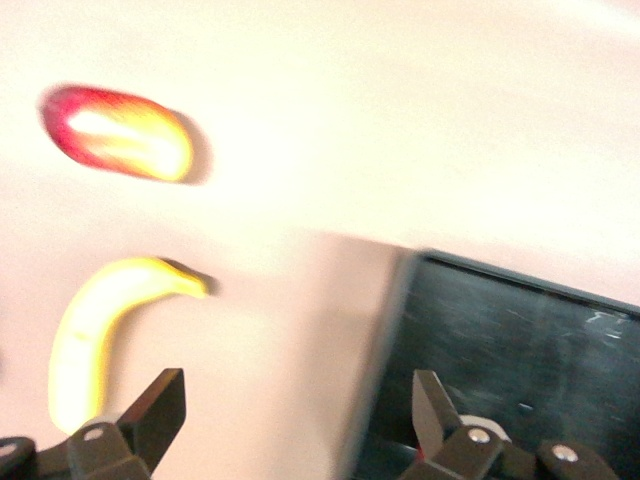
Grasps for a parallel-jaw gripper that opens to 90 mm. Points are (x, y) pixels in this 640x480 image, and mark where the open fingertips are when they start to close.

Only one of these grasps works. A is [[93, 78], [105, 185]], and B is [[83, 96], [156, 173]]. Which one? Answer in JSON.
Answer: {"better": "A", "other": "too_narrow"}

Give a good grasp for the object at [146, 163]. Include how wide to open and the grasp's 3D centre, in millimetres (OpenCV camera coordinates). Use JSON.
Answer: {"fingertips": [[116, 185], [128, 82]], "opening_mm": 84, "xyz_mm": [-164, -90, 315]}

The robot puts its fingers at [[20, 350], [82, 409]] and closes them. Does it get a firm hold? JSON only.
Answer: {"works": false, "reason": "finger_hits_object"}

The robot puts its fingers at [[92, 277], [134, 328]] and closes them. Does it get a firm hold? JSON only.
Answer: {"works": true}

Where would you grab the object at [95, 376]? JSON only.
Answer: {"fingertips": [[74, 283], [140, 341]]}

